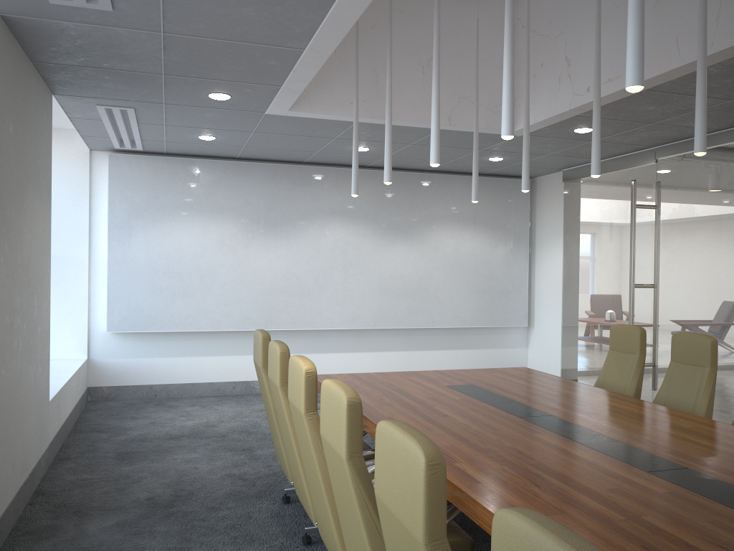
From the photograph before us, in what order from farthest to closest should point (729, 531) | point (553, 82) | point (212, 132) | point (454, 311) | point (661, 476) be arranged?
point (454, 311)
point (212, 132)
point (553, 82)
point (661, 476)
point (729, 531)

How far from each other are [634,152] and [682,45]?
371 centimetres

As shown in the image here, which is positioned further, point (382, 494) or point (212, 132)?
point (212, 132)

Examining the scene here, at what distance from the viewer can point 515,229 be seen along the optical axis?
34.9ft

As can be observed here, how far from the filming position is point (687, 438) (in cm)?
388

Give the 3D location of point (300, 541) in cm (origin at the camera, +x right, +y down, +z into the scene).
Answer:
(-46, 185, 442)

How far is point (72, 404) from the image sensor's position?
745cm

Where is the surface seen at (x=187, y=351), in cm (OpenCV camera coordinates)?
(-262, 111, 928)

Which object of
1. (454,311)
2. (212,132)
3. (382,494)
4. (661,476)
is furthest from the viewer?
(454,311)

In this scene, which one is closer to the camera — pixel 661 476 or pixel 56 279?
pixel 661 476

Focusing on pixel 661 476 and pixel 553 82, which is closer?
pixel 661 476

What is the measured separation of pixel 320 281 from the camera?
965 centimetres

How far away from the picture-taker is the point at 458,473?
3132 mm

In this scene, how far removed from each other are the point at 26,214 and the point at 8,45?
1266mm

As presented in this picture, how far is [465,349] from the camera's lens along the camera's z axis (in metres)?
10.6

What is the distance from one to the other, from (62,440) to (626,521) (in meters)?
6.03

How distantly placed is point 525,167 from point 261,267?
4.76 metres

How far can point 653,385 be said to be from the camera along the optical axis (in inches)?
319

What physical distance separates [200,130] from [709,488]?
6375 mm

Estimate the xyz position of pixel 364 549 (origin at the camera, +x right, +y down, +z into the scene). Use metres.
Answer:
(-0.01, 1.11, 2.57)

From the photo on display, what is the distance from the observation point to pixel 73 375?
24.7 feet

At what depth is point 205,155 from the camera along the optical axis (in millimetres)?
9139

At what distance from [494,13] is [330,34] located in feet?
11.6
